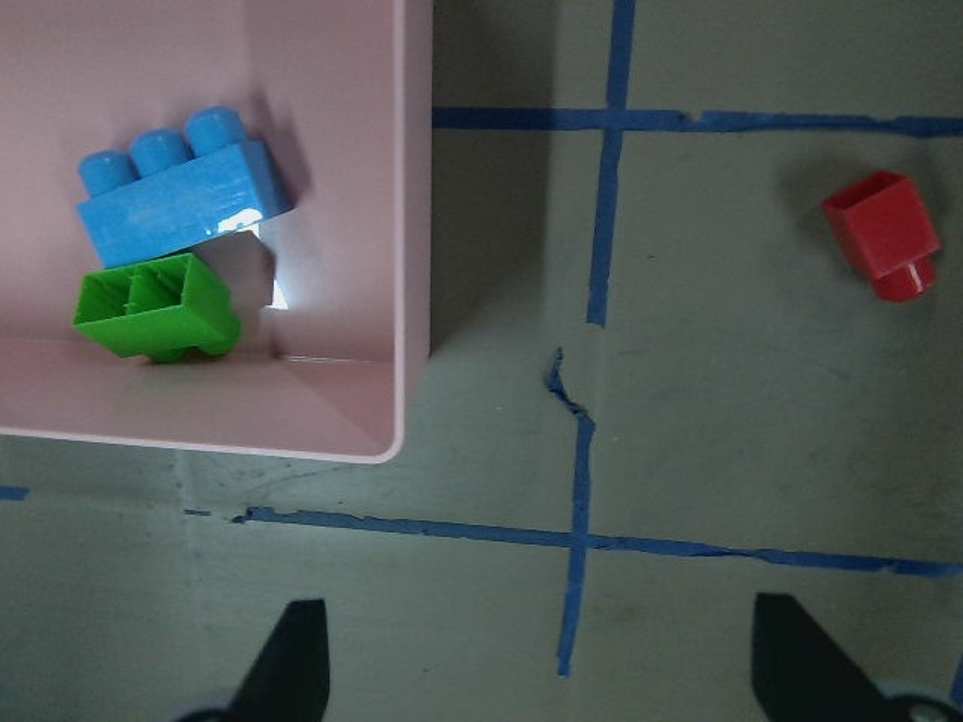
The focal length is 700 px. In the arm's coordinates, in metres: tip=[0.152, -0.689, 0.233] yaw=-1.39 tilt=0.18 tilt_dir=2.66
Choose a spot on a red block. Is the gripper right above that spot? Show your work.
Red block: at (880, 221)
Where the gripper would land: (554, 359)
Error right in the picture ≈ 0.147 m
Error up in the picture ≈ 0.074 m
Picture right, in the arm's axes = (cos(yaw), sin(yaw)) = (cos(-1.39), sin(-1.39)) = (0.180, -0.984)
Picture up, in the arm's axes = (-sin(yaw), cos(yaw)) = (0.984, 0.180)
Move = error right · picture right + error up · picture up = 0.147 · (0.180, -0.984) + 0.074 · (0.984, 0.180) = (0.099, -0.131) m
Goal = tip + move = (0.152, -0.689) + (0.099, -0.131) = (0.251, -0.820) m
Length of the move = √(0.099² + (-0.131)²) = 0.164 m
Lined up (within 0.02 m)? 0.164 ≥ 0.02, so no
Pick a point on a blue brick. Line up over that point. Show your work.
Blue brick: at (185, 202)
Where the gripper would land: (554, 359)
Error right in the picture ≈ -0.179 m
Error up in the picture ≈ 0.089 m
Picture right, in the arm's axes = (cos(yaw), sin(yaw)) = (cos(-1.39), sin(-1.39)) = (0.180, -0.984)
Picture up, in the arm's axes = (-sin(yaw), cos(yaw)) = (0.984, 0.180)
Move = error right · picture right + error up · picture up = -0.179 · (0.180, -0.984) + 0.089 · (0.984, 0.180) = (0.055, 0.192) m
Goal = tip + move = (0.152, -0.689) + (0.055, 0.192) = (0.207, -0.497) m
Length of the move = √(0.055² + 0.192²) = 0.200 m
Lined up to begin with (within 0.02 m)? 0.200 ≥ 0.02, so no
